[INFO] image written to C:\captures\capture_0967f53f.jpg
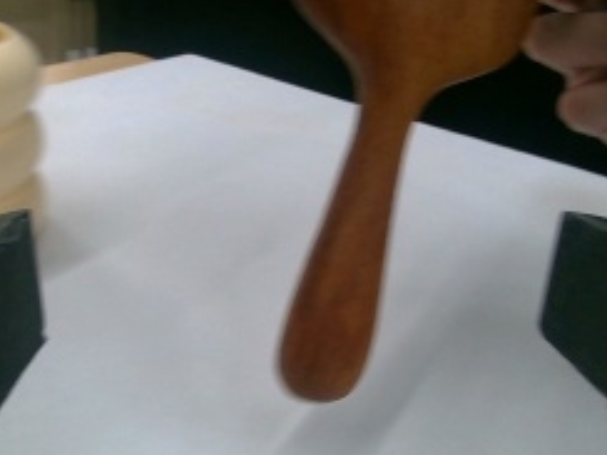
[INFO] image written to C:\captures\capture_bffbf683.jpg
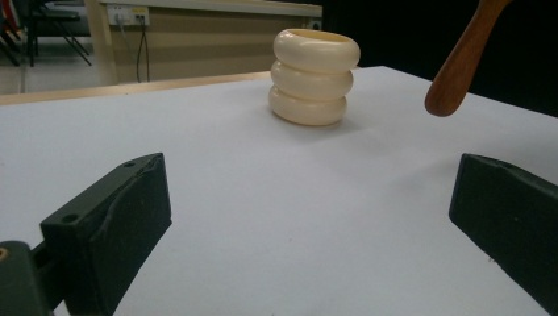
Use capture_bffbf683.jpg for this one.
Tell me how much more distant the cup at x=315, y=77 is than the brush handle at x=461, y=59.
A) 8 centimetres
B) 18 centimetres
A
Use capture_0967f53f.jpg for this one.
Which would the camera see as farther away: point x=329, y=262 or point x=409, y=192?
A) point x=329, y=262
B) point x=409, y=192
B
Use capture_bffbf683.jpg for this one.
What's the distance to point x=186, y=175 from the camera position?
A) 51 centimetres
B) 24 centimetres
B
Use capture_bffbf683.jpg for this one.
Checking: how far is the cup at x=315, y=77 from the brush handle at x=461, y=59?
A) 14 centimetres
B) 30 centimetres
A
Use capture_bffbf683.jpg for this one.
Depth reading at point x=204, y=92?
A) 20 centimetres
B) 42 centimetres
B
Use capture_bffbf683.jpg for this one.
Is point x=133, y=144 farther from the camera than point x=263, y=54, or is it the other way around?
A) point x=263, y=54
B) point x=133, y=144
A
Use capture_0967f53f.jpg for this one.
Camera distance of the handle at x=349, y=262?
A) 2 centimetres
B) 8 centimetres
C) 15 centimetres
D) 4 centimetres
C
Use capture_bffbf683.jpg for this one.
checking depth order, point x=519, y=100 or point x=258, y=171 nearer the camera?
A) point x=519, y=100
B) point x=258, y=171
B
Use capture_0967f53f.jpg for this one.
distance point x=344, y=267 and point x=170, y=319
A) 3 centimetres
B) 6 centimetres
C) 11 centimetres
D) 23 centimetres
C
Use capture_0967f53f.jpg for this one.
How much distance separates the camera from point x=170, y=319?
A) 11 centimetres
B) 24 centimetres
B
